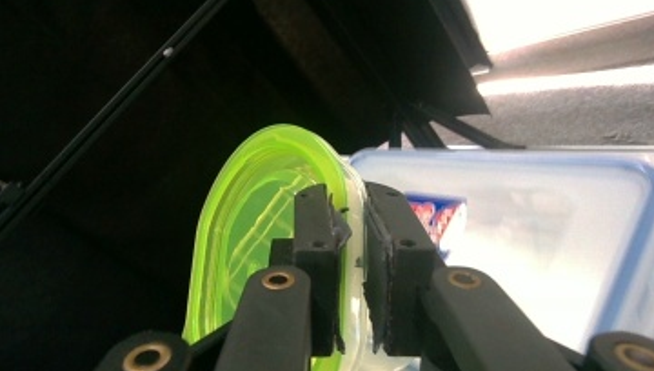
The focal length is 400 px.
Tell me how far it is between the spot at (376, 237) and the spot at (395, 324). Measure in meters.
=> ~0.019 m.
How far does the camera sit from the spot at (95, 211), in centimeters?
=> ~104.0 cm.
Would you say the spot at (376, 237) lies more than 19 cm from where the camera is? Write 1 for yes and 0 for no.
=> 0
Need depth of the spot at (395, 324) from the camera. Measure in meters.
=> ~0.081 m.
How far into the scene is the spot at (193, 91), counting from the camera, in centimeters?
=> ~116.8 cm.
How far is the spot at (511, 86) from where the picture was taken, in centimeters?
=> ~163.0 cm.
